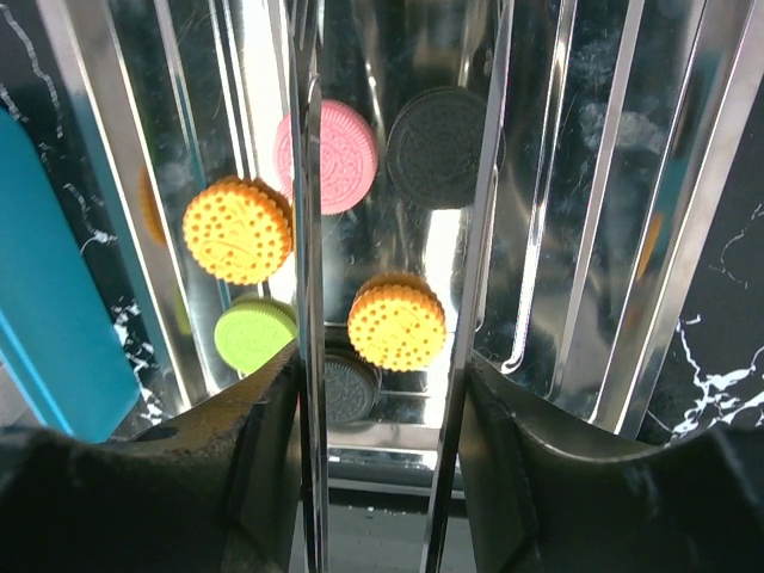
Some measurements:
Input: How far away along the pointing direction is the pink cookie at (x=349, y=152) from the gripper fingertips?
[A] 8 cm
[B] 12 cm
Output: [A] 8 cm
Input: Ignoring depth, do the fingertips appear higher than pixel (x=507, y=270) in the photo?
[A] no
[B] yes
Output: [A] no
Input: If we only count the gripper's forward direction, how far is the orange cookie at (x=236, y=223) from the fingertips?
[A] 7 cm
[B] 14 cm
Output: [A] 7 cm
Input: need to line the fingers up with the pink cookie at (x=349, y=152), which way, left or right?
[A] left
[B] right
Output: [A] left
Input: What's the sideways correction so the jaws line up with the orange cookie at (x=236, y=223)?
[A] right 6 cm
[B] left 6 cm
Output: [B] left 6 cm
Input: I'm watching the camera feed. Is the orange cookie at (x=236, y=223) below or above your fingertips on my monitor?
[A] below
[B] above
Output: [B] above
